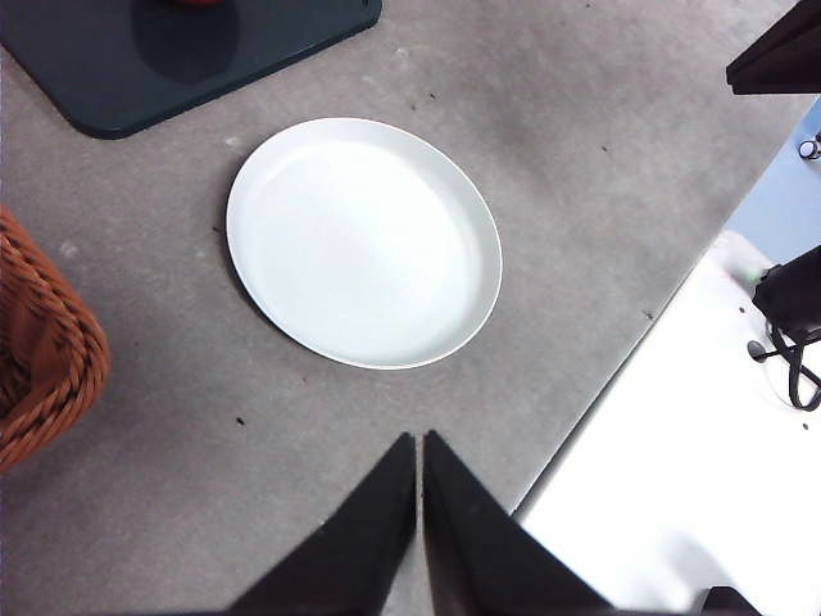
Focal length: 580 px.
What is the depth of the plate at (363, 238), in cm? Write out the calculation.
Physical size ≈ 18.7 cm
Edges: (236, 180), (491, 307)
Apparent size = √((491 - 236)² + (307 - 180)²) = 285 px
Distance = focal length · physical size / apparent size = 580 · 18.7 / 285 = 38.1 cm
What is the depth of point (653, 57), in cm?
61.3
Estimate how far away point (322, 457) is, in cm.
33.4
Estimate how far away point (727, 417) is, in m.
0.451
